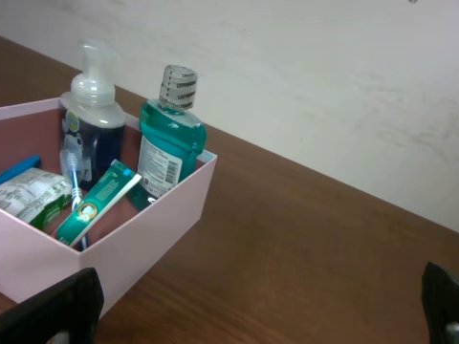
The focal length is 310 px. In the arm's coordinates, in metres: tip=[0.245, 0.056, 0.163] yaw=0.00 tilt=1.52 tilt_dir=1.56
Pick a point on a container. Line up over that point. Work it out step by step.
Container: at (16, 258)
Spot straight below the gripper: below the image
Error right in the image ≈ -0.131 m
Error up in the image ≈ 0.090 m
Image right, in the arm's axes = (cos(yaw), sin(yaw)) = (cos(0.00), sin(0.00)) = (1.000, 0.000)
Image up, in the arm's axes = (-sin(yaw), cos(yaw)) = (0.000, 1.000)
Move = error right · image right + error up · image up = -0.131 · (1.000, 0.000) + 0.090 · (0.000, 1.000) = (-0.131, 0.090) m
New position = tip + move = (0.245, 0.056) + (-0.131, 0.090) = (0.114, 0.146) m
Distance to move = √((-0.131)² + 0.090²) = 0.159 m
Already lined up (within 0.02 m)? 0.159 ≥ 0.02, so no
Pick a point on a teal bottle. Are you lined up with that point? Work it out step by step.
Teal bottle: at (173, 139)
Spot straight below the gripper: below the image
Error right in the image ≈ -0.062 m
Error up in the image ≈ 0.212 m
Image right, in the arm's axes = (cos(yaw), sin(yaw)) = (cos(0.00), sin(0.00)) = (1.000, 0.000)
Image up, in the arm's axes = (-sin(yaw), cos(yaw)) = (0.000, 1.000)
Move = error right · image right + error up · image up = -0.062 · (1.000, 0.000) + 0.212 · (0.000, 1.000) = (-0.062, 0.212) m
New position = tip + move = (0.245, 0.056) + (-0.062, 0.212) = (0.183, 0.268) m
Distance to move = √((-0.062)² + 0.212²) = 0.221 m
Lined up (within 0.02 m)? 0.221 ≥ 0.02, so no
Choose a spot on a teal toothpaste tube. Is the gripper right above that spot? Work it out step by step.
Teal toothpaste tube: at (120, 178)
Spot straight below the gripper: below the image
Error right in the image ≈ -0.108 m
Error up in the image ≈ 0.217 m
Image right, in the arm's axes = (cos(yaw), sin(yaw)) = (cos(0.00), sin(0.00)) = (1.000, 0.000)
Image up, in the arm's axes = (-sin(yaw), cos(yaw)) = (0.000, 1.000)
Move = error right · image right + error up · image up = -0.108 · (1.000, 0.000) + 0.217 · (0.000, 1.000) = (-0.108, 0.217) m
New position = tip + move = (0.245, 0.056) + (-0.108, 0.217) = (0.137, 0.273) m
Distance to move = √((-0.108)² + 0.217²) = 0.242 m
Lined up (within 0.02 m)? 0.242 ≥ 0.02, so no
